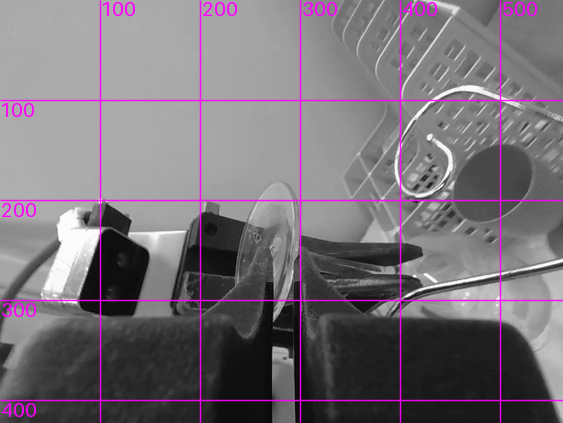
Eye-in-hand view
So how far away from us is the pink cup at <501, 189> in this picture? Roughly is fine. 37 centimeters
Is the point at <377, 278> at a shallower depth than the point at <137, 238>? Yes
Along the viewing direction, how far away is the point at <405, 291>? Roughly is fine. 17 centimeters
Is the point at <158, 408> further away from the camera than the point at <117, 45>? No
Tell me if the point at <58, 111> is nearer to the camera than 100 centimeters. Yes
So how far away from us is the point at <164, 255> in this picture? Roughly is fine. 20 centimeters
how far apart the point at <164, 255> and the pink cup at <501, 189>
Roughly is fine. 35 centimeters
